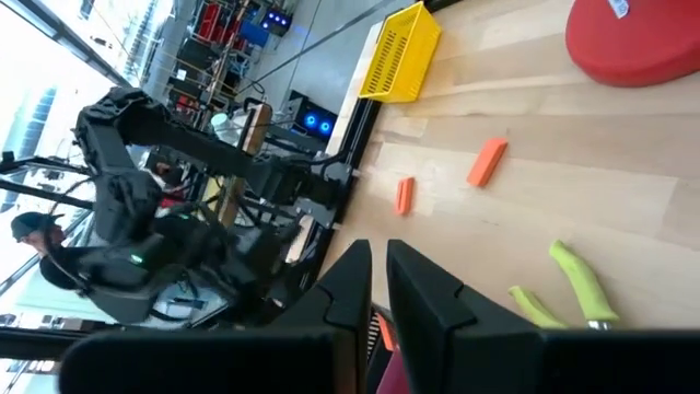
1. Test item: indicate whether the yellow-green handle located at <594, 304> is located left or right of the gripper.
right
2. How far forward along the gripper's pointing direction does the yellow-green handle located at <594, 304> sit relative to the gripper's fingertips?
11.5 centimetres
